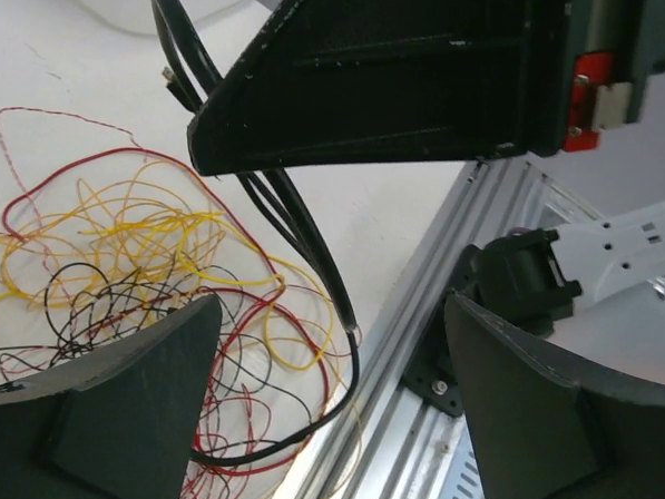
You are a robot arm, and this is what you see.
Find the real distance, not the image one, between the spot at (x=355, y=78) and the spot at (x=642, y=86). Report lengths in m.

0.057

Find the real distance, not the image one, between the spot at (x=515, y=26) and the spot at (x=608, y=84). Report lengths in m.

0.023

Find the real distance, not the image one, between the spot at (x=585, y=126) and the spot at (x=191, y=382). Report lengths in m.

0.115

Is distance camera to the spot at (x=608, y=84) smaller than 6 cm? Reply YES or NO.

NO

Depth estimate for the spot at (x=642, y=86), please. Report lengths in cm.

8.7

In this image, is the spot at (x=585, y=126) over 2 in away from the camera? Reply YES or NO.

YES

